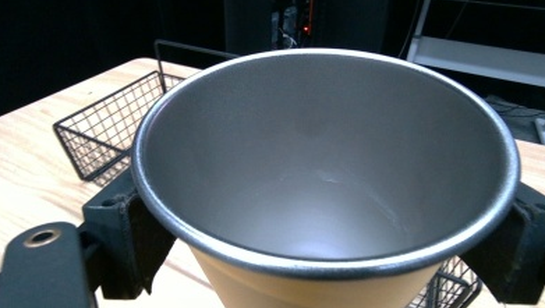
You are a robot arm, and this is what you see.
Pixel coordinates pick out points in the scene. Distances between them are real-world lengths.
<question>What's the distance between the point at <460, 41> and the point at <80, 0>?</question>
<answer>The 3D distance between the point at <460, 41> and the point at <80, 0> comes to 1.89 m.</answer>
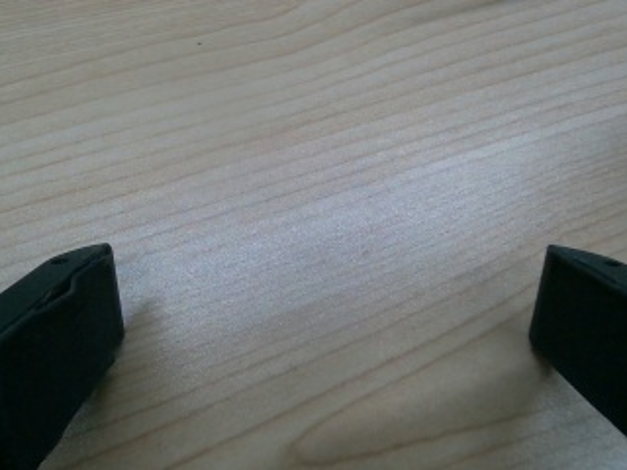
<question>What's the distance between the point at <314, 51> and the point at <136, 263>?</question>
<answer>The 3D distance between the point at <314, 51> and the point at <136, 263> comes to 0.09 m.</answer>
